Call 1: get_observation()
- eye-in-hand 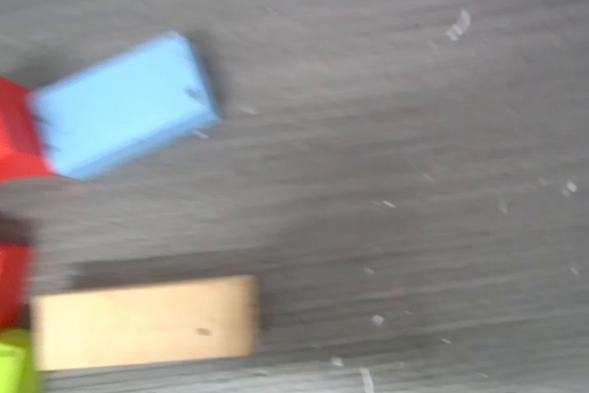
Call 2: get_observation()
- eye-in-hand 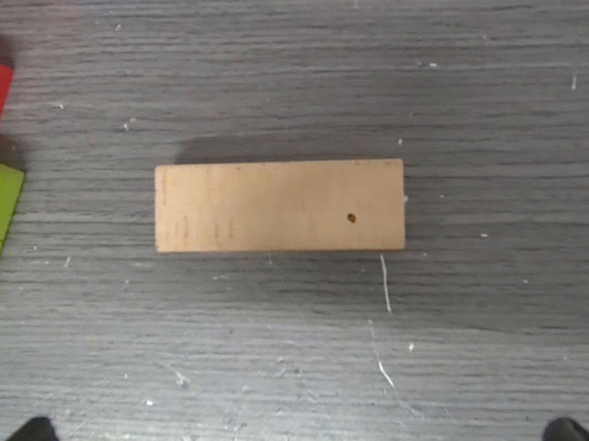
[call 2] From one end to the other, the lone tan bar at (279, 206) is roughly 7 cm.
